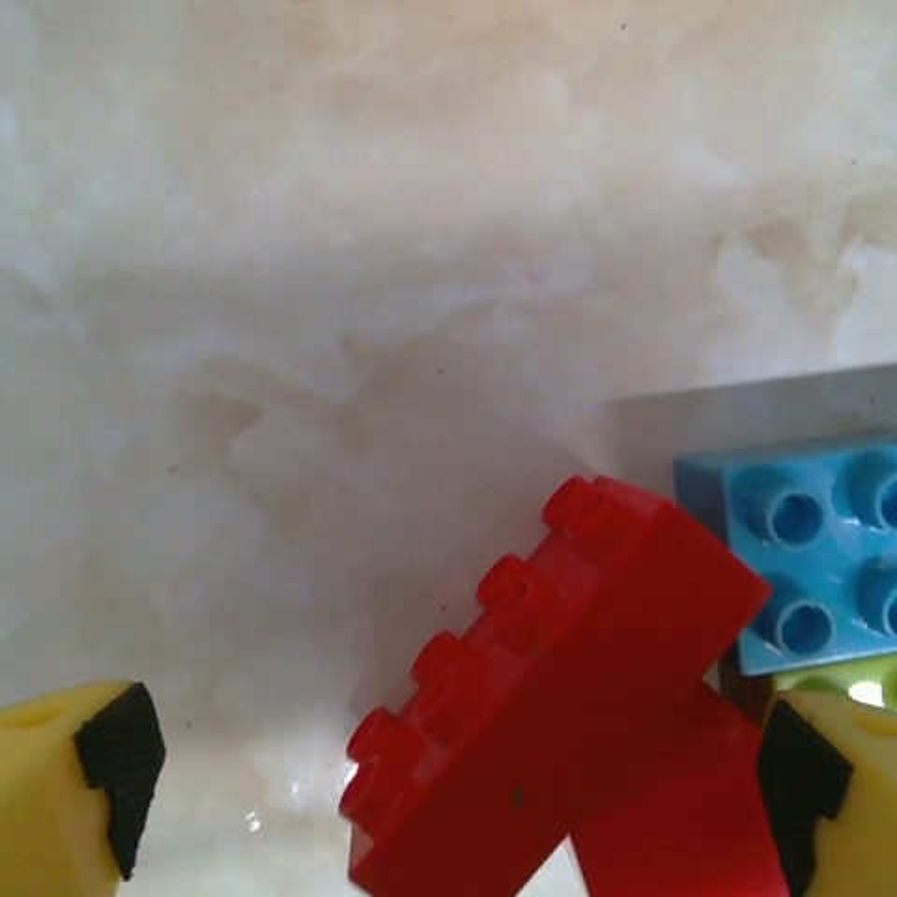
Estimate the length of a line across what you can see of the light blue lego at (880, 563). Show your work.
True size ≈ 3.2 cm
Opposite edges: (866, 438), (891, 651)
Apparent size = √((891 − 866)² + (651 − 438)²) = 214 px
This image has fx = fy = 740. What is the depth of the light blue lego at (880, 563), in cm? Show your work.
Distance = focal length × true size ÷ apparent size = 740 × 3.2 ÷ 214 = 11.1 cm
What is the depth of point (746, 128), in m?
0.121
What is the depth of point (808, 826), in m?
0.083
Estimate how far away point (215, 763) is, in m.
0.122
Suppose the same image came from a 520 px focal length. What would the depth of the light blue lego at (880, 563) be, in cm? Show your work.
Distance = focal length × true size ÷ apparent size = 520 × 3.2 ÷ 214 = 7.8 cm
